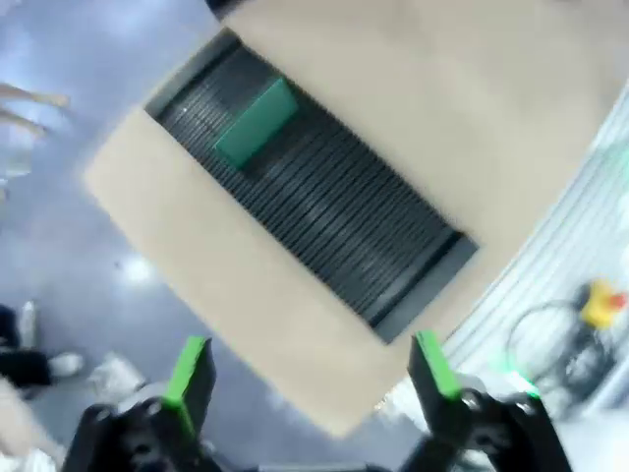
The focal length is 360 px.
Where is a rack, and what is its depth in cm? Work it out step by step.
Location: (334, 227)
Endpoints: (265, 227), (353, 134)
Size in pixels = √((353 − 265)² + (227 − 134)²) = 128 px
Actual size ≈ 17.2 cm
Distance from the camera = focal length × actual size / size in pixels = 360 × 17.2 / 128 = 48.4 cm
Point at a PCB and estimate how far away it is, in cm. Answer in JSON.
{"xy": [256, 124], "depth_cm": 43.1}
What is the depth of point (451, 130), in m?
0.479
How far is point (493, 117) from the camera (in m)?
0.474
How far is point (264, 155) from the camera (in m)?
0.473
